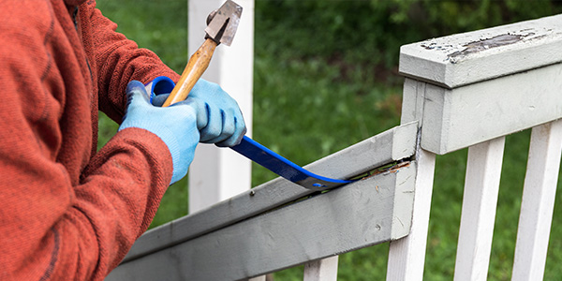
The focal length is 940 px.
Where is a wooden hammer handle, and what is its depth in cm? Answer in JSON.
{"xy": [192, 72], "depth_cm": 139.6}
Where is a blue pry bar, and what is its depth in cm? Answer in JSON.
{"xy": [285, 166], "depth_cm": 140.7}
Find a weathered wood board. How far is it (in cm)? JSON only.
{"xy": [281, 189], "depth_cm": 148.0}
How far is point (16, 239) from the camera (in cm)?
114.0
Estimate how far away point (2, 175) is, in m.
1.126
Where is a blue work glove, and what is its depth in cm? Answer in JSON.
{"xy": [164, 125], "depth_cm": 132.6}
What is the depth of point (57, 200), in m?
1.167
